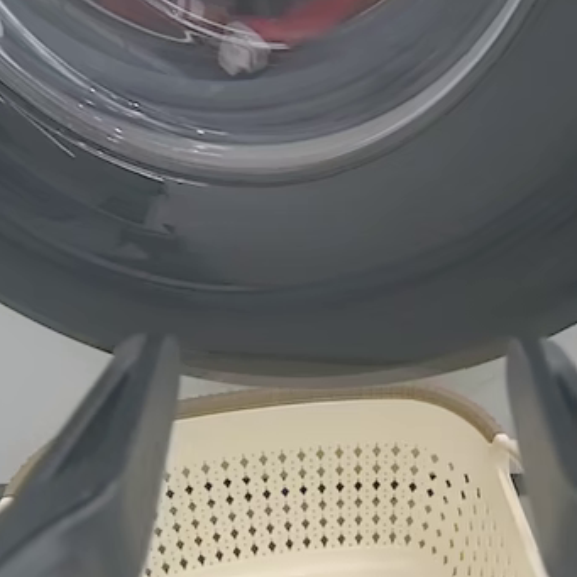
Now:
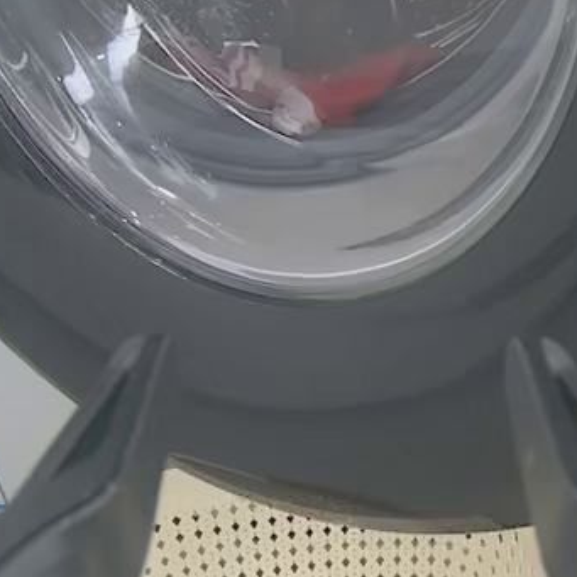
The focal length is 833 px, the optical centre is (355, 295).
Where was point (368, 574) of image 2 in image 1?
[328, 535]
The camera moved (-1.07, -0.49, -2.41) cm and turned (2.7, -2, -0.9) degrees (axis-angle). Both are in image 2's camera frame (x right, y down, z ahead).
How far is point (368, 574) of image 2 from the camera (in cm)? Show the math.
In image 1: (328, 535)
Lens distortion: small
Corrected for the turn = (328, 535) rotated by (-2.7, 2, 0.9) degrees = (353, 578)
Parallax in x = 353 - 368 = -15 px
Pixels from centre = 353 - 355 = -2 px
Depth = (focal length × move right - pixels from centre × move ahead) / parallax = (833 × (-1.07) - (-2) × (-2.41)) / (-15) = (-891.31 - 4.82) / (-15) = -896.13 / (-15) = 59.7 cm
